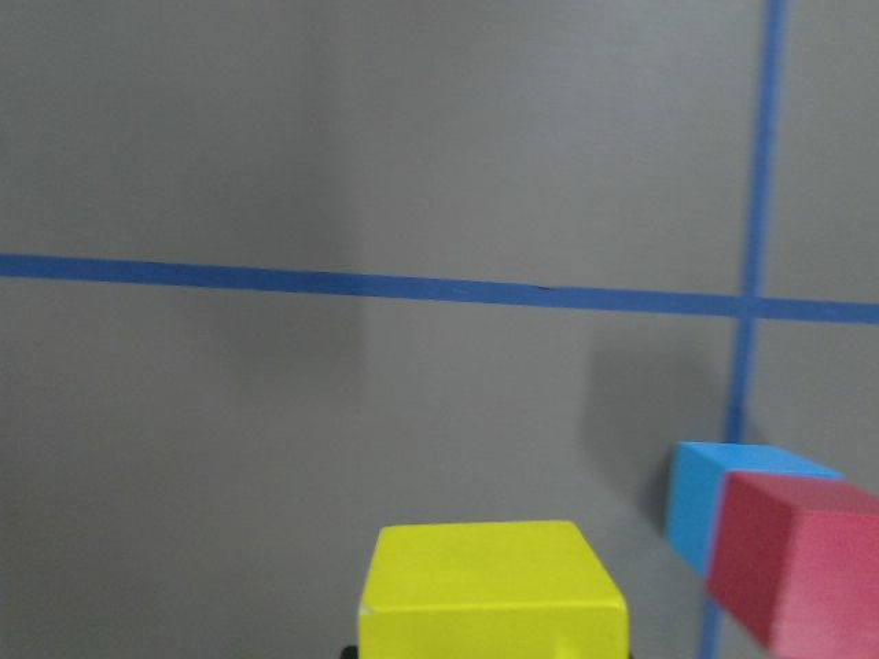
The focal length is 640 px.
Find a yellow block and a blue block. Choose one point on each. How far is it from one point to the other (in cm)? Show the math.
Yellow block: at (496, 589), depth ≈ 12.9 cm
Blue block: at (703, 463), depth ≈ 29.0 cm
Offset in the image plane ≈ 10.9 cm
Depth offset = 29.0 - 12.9 = 16.1 cm
Total distance = √(offset in the image plane² + depth offset²) = √(10.9² + 16.1²) = 19.4 cm
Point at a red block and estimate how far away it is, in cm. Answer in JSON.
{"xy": [794, 566], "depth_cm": 22.6}
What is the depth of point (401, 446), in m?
0.298
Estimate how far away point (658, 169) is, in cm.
29.7
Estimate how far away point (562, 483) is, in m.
0.305
